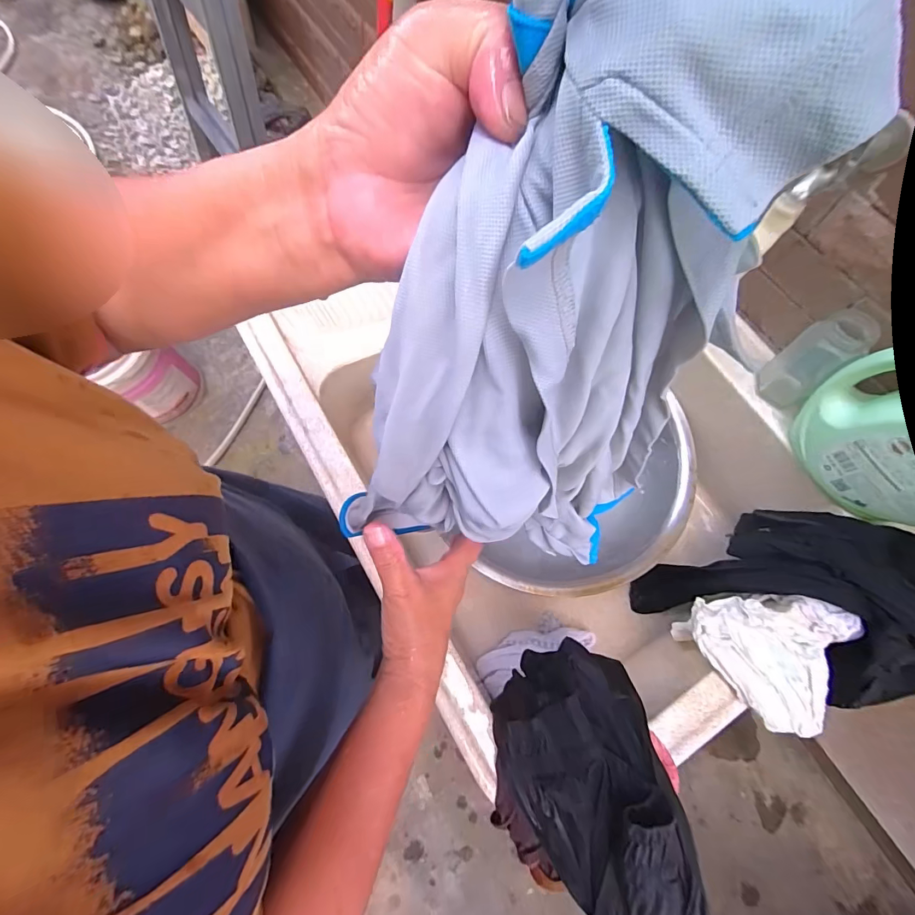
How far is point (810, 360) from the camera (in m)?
0.483
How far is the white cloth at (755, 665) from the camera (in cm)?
46.2
